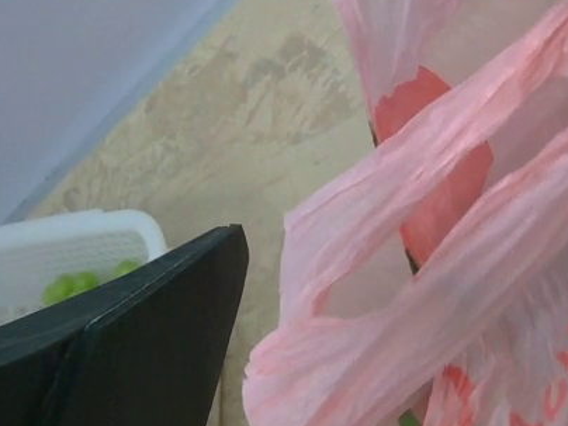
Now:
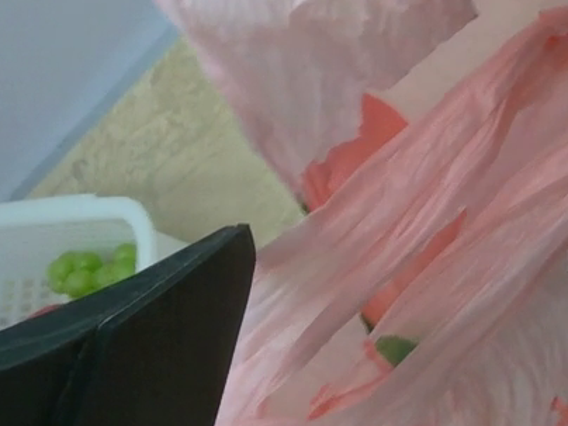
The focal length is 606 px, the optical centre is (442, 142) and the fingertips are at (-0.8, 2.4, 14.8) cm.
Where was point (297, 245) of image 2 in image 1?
[363, 174]
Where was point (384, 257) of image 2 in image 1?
[428, 182]
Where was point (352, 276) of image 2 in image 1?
[402, 197]
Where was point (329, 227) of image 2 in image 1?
[386, 166]
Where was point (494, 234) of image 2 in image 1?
[522, 193]
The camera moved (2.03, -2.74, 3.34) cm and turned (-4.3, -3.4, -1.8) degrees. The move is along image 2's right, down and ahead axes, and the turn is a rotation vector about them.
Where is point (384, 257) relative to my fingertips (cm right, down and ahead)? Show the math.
In image 1: (428, 182)
Lens distortion: small
Without the rotation = (428, 182) rotated by (4.3, 3.4, 1.8) degrees = (463, 137)
Disparity in y = 137 − 257 = -120 px
Pixels from centre = 137 − 142 = -5 px
Depth = (focal length × move down − pixels from centre × move ahead) ÷ disparity = (606 × (-2.74) − (-5) × 3.34) ÷ (-120) = (-1660.44 − (-16.7)) ÷ (-120) = -1643.74 ÷ (-120) = 13.7 cm
Right of the camera = (x − centre x) × depth ÷ focal length = (384 − 442) × 13.7 ÷ 606 = -1.3 cm
Down from the camera = (y − centre y) × depth ÷ focal length = (257 − 142) × 13.7 ÷ 606 = 2.6 cm
From the fingertips = (right, down, depth) − fingertips = (-1.3, 2.6, 13.7) − (-0.8, 2.4, 14.8) = (-0.5, 0.2, -1.1) cm
Is that point where the fingertips would close? yes
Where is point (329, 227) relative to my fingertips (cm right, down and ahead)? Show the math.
In image 1: (386, 166)
Lens distortion: small
Without the rotation = (386, 166) rotated by (4.3, 3.4, 1.8) degrees = (422, 119)
Disparity in y = 119 − 227 = -108 px
Pixels from centre = 119 − 142 = -23 px
Depth = (focal length × move down − pixels from centre × move ahead) ÷ disparity = (606 × (-2.74) − (-23) × 3.34) ÷ (-108) = (-1660.44 − (-76.82)) ÷ (-108) = -1583.62 ÷ (-108) = 14.7 cm
Right of the camera = (x − centre x) × depth ÷ focal length = (329 − 442) × 14.7 ÷ 606 = -2.7 cm
Down from the camera = (y − centre y) × depth ÷ focal length = (227 − 142) × 14.7 ÷ 606 = 2.1 cm
From the fingertips = (right, down, depth) − fingertips = (-2.7, 2.1, 14.7) − (-0.8, 2.4, 14.8) = (-1.9, -0.3, -0.1) cm
Is that point where the fingertips would close? yes
